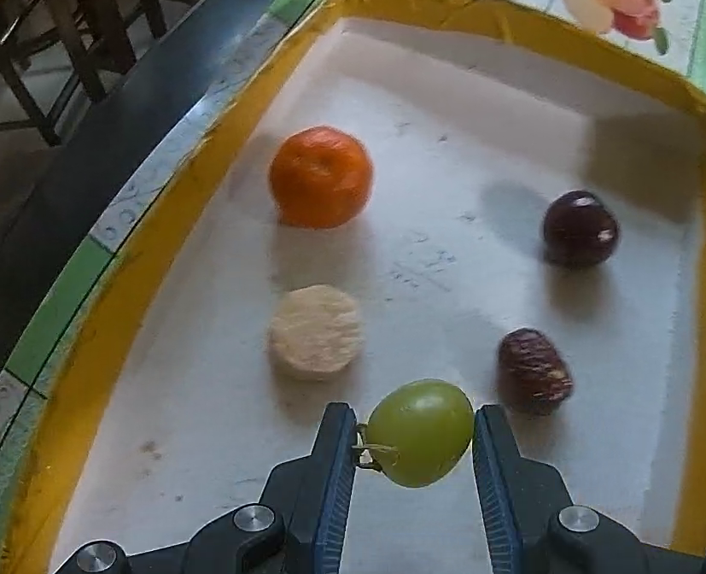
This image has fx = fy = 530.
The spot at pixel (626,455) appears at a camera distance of 160 mm.
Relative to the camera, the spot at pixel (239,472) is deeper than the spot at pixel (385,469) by 46 mm.
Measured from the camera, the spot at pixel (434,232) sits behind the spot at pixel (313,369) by 34 mm.
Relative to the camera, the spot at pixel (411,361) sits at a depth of 177 mm.
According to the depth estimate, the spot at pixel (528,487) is 87 mm from the camera.
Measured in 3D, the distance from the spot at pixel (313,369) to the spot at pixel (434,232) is 71 mm.
